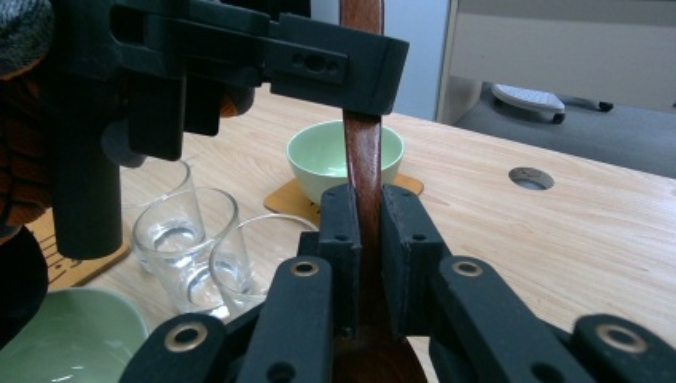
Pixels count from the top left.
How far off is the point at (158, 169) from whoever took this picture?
Relative to the camera, the point at (158, 169) sits at a depth of 0.323 metres.
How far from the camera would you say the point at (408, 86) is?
In this image, the depth of the point at (408, 86) is roughly 1.687 metres.
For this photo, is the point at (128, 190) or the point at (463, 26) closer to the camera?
Comparing how far the point at (128, 190) and the point at (463, 26) are from the camera, the nearer is the point at (128, 190).
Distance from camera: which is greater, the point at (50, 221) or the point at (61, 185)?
Of the point at (50, 221) and the point at (61, 185), the one with the larger depth is the point at (50, 221).
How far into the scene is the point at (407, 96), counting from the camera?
Relative to the camera, the point at (407, 96) sits at a depth of 1.719 metres.
